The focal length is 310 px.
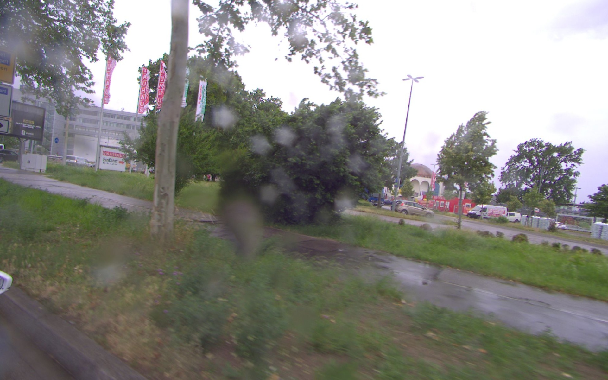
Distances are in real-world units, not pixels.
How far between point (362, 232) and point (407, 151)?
2412 cm

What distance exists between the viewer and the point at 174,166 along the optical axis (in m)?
5.08

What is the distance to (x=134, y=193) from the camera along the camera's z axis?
16876mm

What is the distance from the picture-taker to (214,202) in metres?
16.0

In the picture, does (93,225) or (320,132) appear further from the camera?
(320,132)

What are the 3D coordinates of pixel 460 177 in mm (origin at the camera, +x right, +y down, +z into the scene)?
(7735, -1024, 15547)

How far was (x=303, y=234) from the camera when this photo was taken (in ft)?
35.0

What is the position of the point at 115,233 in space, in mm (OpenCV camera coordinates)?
(-3858, 684, 6341)

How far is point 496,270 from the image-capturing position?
7.92m

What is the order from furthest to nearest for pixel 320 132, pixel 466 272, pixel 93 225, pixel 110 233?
1. pixel 320 132
2. pixel 466 272
3. pixel 93 225
4. pixel 110 233

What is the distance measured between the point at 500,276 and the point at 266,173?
7748mm

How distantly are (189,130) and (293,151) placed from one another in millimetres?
9313

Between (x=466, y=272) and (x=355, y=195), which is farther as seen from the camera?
(x=355, y=195)

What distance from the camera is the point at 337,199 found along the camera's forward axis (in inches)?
479

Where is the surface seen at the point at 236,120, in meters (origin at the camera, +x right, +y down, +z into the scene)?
(-5.07, -5.49, 22.85)

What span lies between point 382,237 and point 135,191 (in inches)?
549

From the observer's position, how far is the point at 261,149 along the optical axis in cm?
1174

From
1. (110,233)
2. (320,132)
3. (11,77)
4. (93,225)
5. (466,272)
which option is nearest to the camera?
(110,233)

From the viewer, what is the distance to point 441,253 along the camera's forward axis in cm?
1015

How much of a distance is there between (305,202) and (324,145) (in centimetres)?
207

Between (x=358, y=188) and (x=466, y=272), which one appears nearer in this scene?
(x=466, y=272)

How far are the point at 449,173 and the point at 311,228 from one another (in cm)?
1019

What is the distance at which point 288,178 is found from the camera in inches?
409
